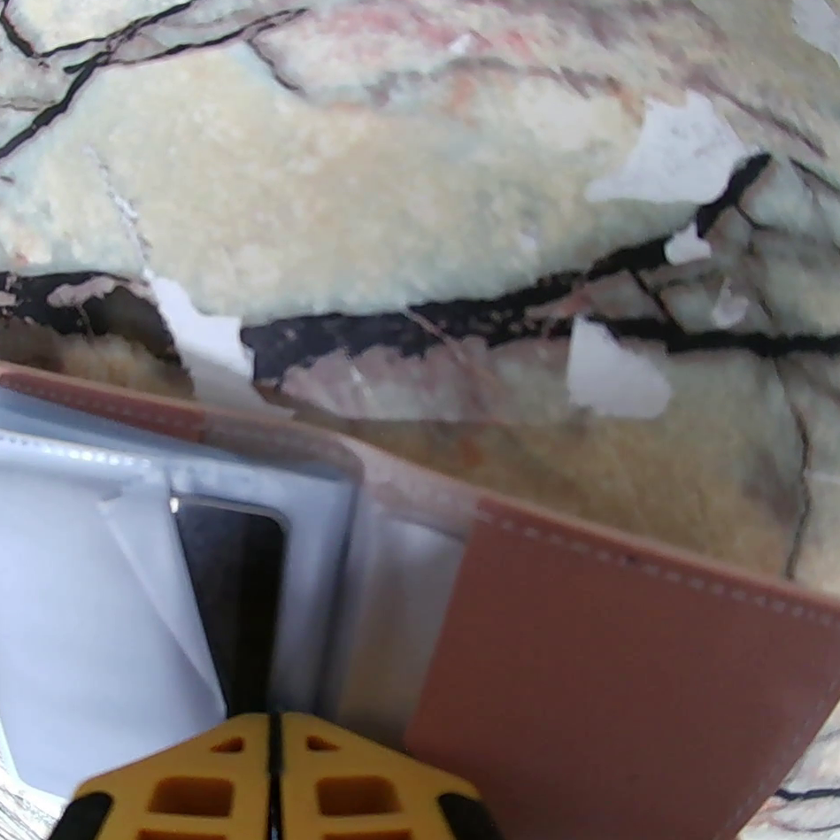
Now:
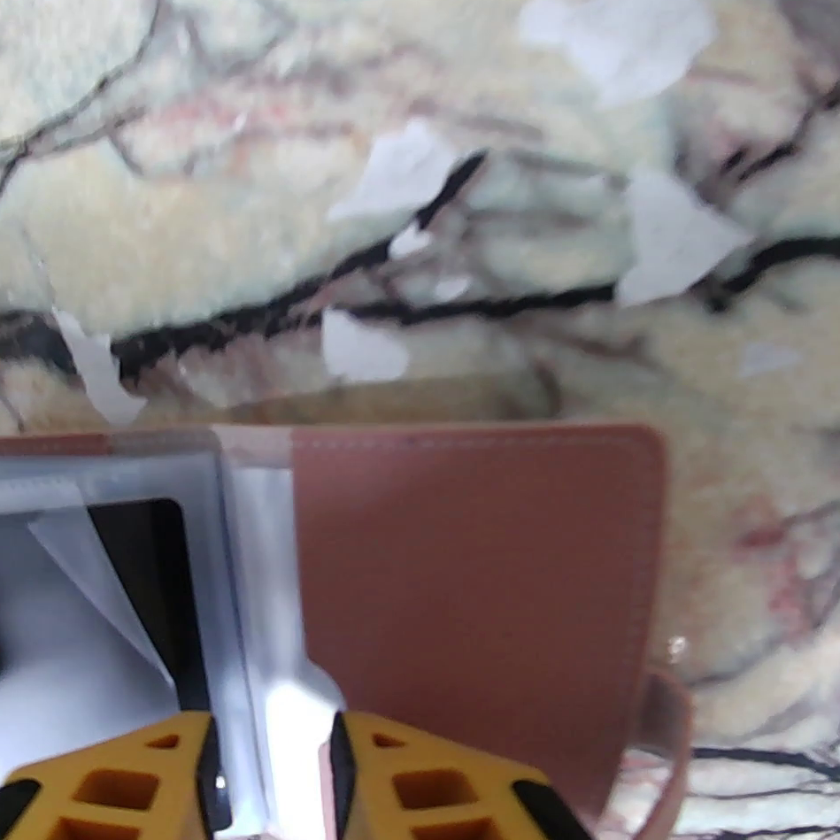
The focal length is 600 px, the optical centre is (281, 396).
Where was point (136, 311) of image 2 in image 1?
[286, 286]
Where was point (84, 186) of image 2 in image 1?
[204, 104]
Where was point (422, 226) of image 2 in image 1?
[701, 230]
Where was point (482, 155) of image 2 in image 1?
[767, 157]
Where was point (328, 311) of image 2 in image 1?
[581, 320]
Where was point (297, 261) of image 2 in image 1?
[544, 248]
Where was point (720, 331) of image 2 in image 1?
out of view
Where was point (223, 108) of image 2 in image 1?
[433, 23]
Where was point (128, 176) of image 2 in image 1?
[280, 96]
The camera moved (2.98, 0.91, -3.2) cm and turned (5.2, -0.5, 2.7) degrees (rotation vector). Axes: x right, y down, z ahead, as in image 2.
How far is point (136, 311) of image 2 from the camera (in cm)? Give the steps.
Match in image 1: (286, 286)
Lens distortion: small
With the camera's turn undone = (286, 286) rotated by (-5.2, 0.5, -2.7) degrees = (287, 341)
Disparity in x = 287 - 136 = 151 px
Pixels from centre = 287 - 281 = 6 px
Depth = (focal length * move right - pixels from centre * move ahead) / disparity = (600 * 2.98 - 6 * (-3.2)) / 151 = (1788 - (-19.2)) / 151 = 1807.2 / 151 = 12.0 cm
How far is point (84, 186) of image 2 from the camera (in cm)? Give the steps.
Match in image 1: (204, 104)
Lens distortion: too large to triangulate
Estimated depth: about 11.8 cm
